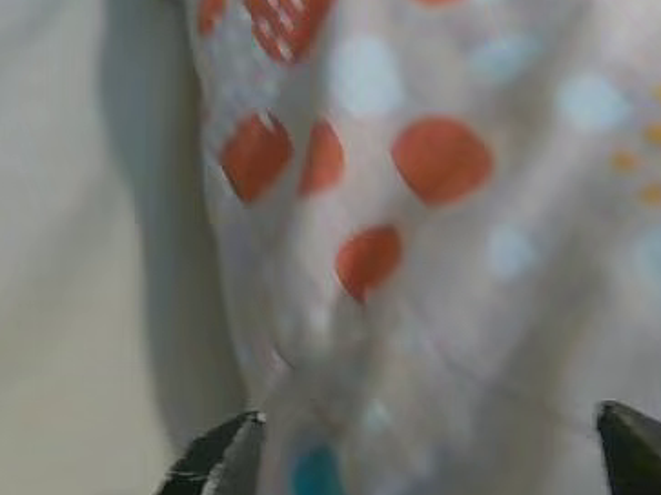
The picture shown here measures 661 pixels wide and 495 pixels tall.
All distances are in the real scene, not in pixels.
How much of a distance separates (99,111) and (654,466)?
0.271 metres

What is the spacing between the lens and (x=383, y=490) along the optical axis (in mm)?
153

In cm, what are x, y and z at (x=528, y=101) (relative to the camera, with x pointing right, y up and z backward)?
(4.8, 3.5, -18.2)

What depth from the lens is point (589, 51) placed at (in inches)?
7.17

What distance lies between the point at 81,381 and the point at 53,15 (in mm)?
183

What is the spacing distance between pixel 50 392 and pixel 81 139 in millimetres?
111

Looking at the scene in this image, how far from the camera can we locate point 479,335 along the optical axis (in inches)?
6.05

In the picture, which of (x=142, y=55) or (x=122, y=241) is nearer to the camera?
(x=122, y=241)

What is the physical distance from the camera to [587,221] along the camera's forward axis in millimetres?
156

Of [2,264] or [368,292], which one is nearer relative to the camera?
[368,292]

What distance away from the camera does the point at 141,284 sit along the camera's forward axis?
26.2cm

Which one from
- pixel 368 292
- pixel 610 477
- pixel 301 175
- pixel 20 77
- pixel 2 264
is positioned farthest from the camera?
pixel 20 77

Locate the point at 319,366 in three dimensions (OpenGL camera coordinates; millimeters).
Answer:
(-3, -29, -181)

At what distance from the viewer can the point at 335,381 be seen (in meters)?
0.174

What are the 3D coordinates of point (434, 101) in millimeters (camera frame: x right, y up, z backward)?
(27, 38, -198)

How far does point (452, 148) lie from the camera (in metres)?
0.188

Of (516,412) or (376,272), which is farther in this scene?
(376,272)

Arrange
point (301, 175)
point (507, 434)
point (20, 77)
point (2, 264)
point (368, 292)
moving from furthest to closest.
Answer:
point (20, 77) → point (2, 264) → point (301, 175) → point (368, 292) → point (507, 434)

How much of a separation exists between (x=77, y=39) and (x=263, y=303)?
19.1cm

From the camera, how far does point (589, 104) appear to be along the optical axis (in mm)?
175

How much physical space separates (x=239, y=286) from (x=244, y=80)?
0.066 meters

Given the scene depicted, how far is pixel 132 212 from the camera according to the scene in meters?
0.282

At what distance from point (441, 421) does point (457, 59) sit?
0.328 feet
